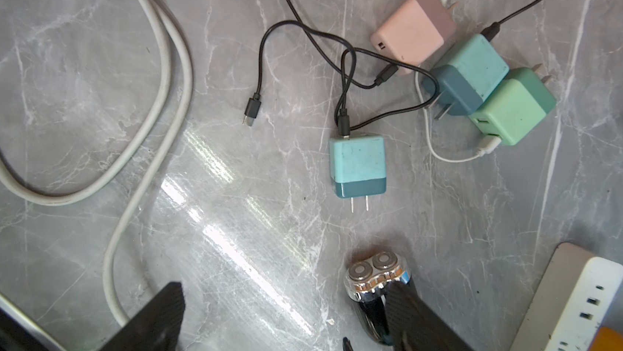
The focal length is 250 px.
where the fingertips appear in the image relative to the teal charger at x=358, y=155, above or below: Below
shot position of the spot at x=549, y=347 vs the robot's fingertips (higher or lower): Lower
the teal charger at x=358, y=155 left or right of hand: Right
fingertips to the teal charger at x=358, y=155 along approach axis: 11 cm
